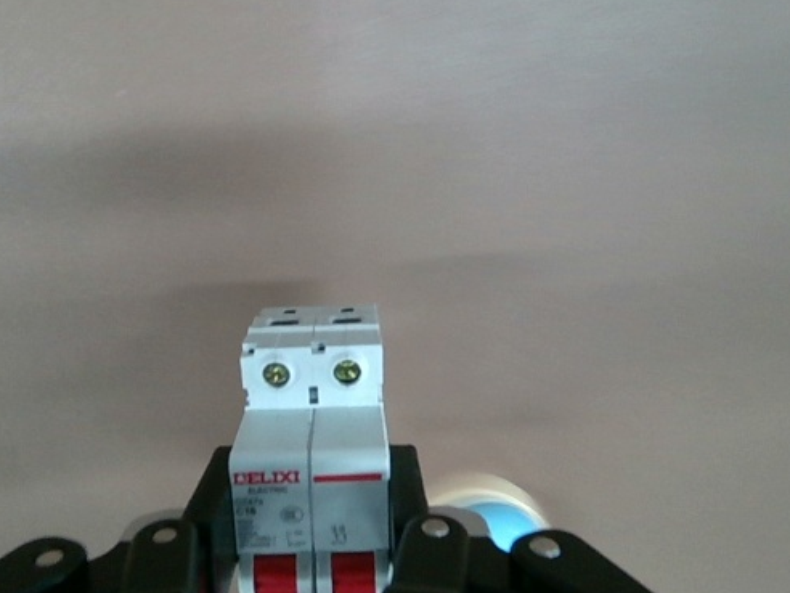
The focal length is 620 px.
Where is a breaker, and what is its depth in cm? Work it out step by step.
Location: (310, 458)
Edges: (229, 467), (390, 456)
Span in pixels = √((390 - 229)² + (467 - 456)²) = 161 px
Physical span ≈ 3.6 cm
Distance from the camera = focal length · physical span / span in pixels = 620 · 3.6 / 161 = 13.9 cm
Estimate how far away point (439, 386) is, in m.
0.274
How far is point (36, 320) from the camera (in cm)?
26.3
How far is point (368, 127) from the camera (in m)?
0.245
